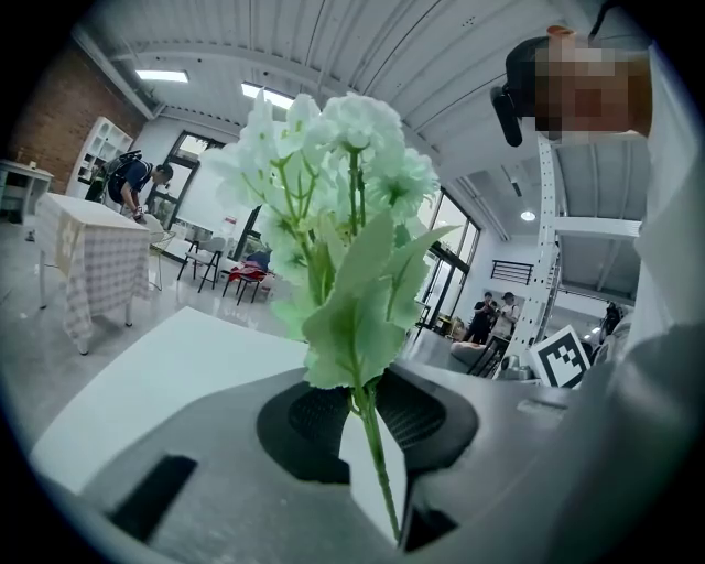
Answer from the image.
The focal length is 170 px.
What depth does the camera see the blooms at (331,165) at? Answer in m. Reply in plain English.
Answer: The camera depth at the blooms at (331,165) is 0.073 m.
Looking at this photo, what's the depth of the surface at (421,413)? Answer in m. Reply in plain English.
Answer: The estimated depth of the surface at (421,413) from the camera is 0.064 m.
